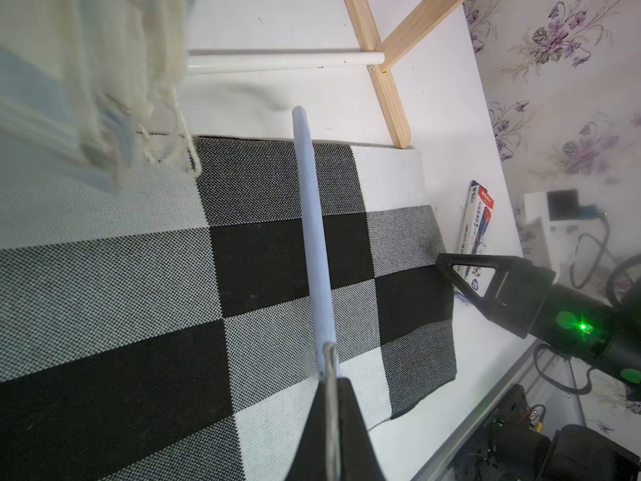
1. Work out how far point (71, 336) is from the pen pack at (476, 225). Give it in metres. Round it.
0.48
2. What distance is the pen pack at (476, 225) from the camera at? Give it in metres. Round it.
0.42
3. Which is closer to the camera if you compare point (563, 459) and point (254, 239)?
point (254, 239)
